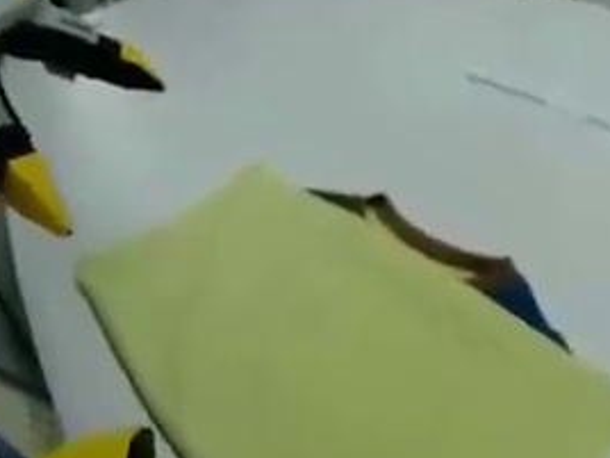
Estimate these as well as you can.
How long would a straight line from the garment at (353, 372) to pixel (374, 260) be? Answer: 9.6 centimeters
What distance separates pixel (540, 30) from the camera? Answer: 72.4 centimeters
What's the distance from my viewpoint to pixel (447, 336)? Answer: 27.2 centimeters
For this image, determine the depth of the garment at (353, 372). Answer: 26.4 centimeters
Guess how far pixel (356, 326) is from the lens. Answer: 29.1 centimeters
